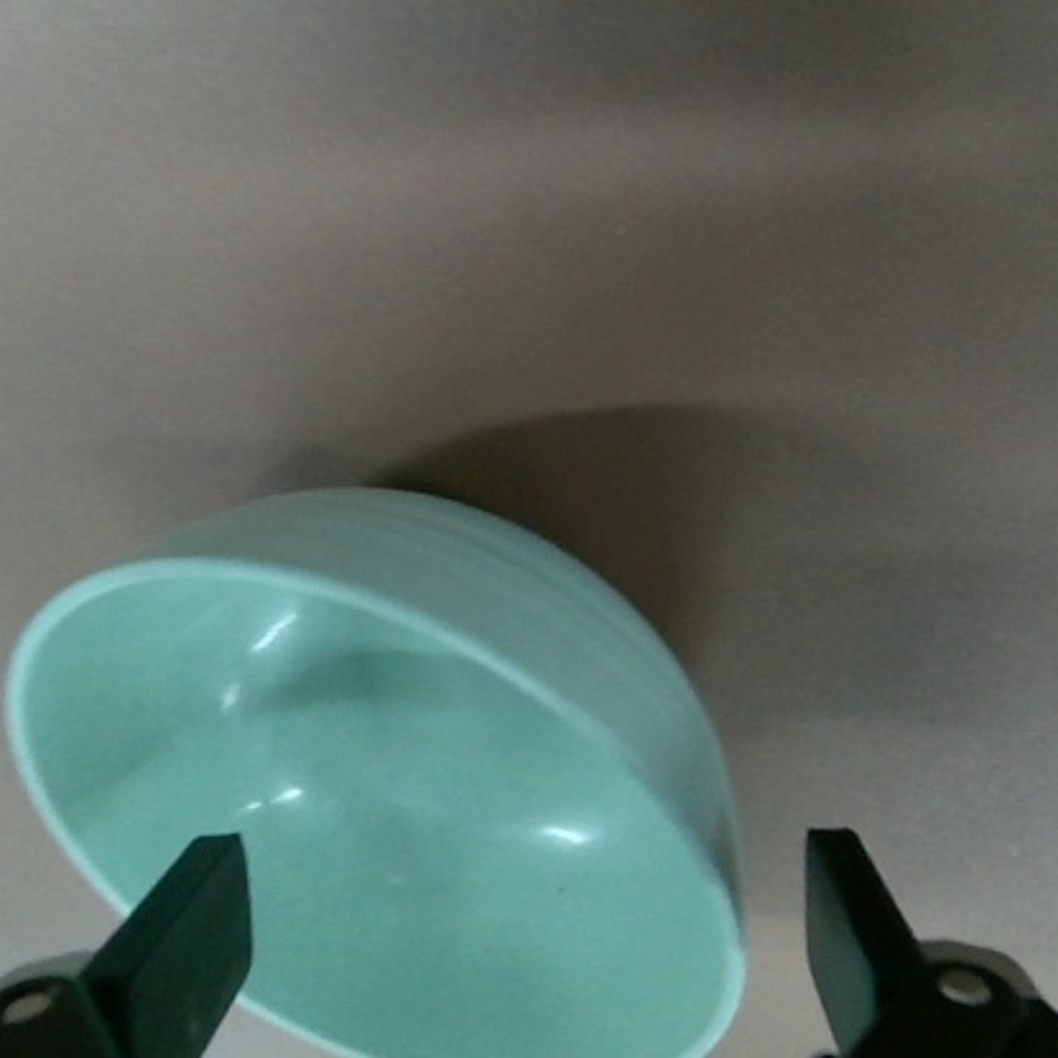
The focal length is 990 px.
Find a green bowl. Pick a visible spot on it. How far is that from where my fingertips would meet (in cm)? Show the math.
Where the fingertips would meet: at (527, 852), depth: about 16.4 cm
Green bowl: at (460, 755), depth: about 21.8 cm
Forward = object depth - fingertip depth = 21.8 - 16.4 = 5.4 cm
Right of the fingertips: about -1.9 cm
Down from the fingertips: about -0.2 cm
Total distance = sqrt(forward^2 + right^2 + down^2) = sqrt(5.4^2 + (-1.9)^2 + (-0.2)^2) = 5.7 cm
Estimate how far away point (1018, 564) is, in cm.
16.1
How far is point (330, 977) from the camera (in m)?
0.211
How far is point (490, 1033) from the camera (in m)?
0.200
